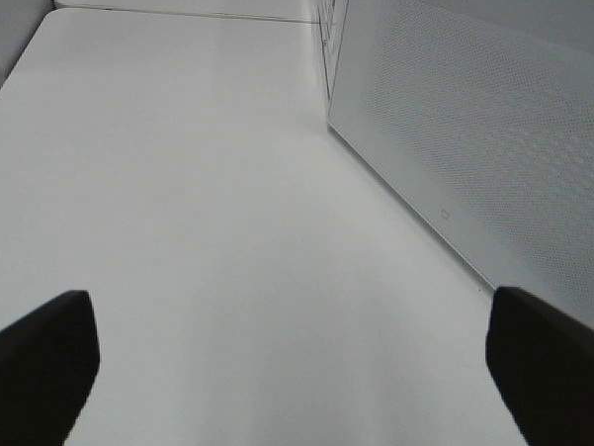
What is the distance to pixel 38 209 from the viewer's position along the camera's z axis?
43.4cm

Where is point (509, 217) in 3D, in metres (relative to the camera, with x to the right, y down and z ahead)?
(0.156, -0.005, 0.363)

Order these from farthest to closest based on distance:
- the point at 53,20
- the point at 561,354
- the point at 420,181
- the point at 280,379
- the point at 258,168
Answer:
1. the point at 53,20
2. the point at 258,168
3. the point at 420,181
4. the point at 280,379
5. the point at 561,354

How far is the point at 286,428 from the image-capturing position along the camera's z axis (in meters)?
0.329

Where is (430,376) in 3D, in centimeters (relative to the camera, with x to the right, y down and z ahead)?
(9.6, 11.0, 36.2)

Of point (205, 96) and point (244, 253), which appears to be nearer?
point (244, 253)

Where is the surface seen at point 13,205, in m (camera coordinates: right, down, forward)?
(-0.251, -0.016, 0.435)

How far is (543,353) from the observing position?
0.101 m

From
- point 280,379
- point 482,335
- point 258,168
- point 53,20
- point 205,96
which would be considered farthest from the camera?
point 53,20

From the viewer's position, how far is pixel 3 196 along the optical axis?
0.441m

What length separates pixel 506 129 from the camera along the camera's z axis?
1.096 feet

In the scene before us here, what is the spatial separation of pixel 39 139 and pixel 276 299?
30.1 centimetres

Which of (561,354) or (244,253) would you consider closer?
(561,354)

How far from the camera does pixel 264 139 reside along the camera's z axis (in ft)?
1.686

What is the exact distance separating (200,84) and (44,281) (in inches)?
11.36

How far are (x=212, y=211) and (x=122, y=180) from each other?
95 millimetres

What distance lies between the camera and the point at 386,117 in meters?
0.441

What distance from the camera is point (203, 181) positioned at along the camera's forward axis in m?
0.470

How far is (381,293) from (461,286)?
6.9cm

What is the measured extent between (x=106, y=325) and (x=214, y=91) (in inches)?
11.98

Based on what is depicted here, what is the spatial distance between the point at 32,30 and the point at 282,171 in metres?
0.404

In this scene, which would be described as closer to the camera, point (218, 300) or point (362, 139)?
point (218, 300)

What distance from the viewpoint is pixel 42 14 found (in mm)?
644
